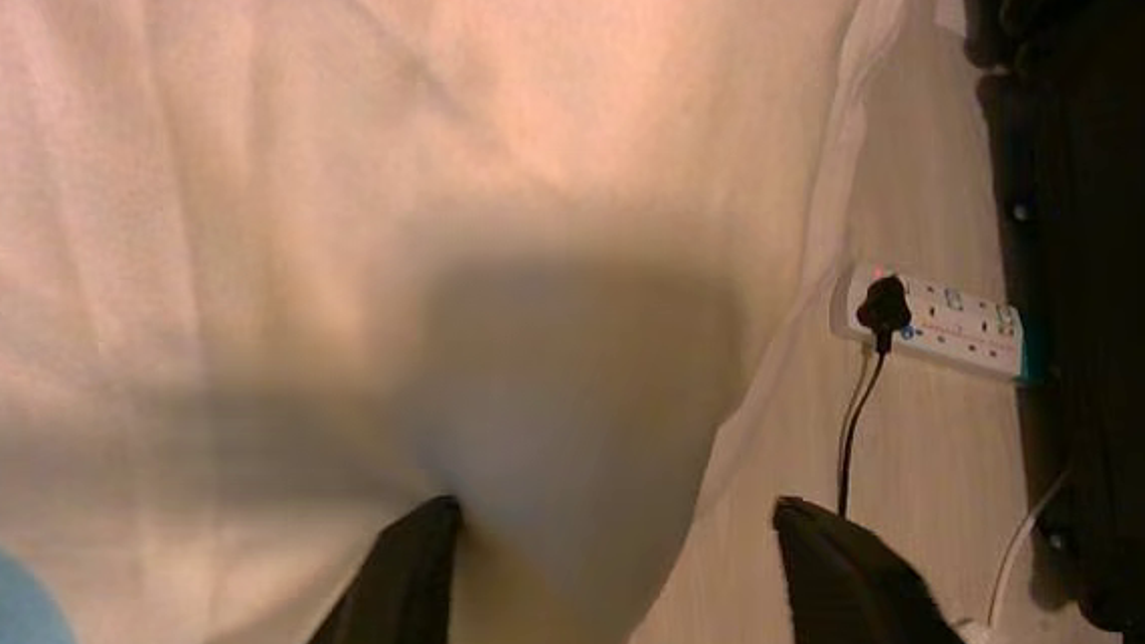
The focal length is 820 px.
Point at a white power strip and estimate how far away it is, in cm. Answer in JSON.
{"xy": [962, 331], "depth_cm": 66.4}
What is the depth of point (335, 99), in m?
0.093
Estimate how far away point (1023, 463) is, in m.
0.652
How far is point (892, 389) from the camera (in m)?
0.646
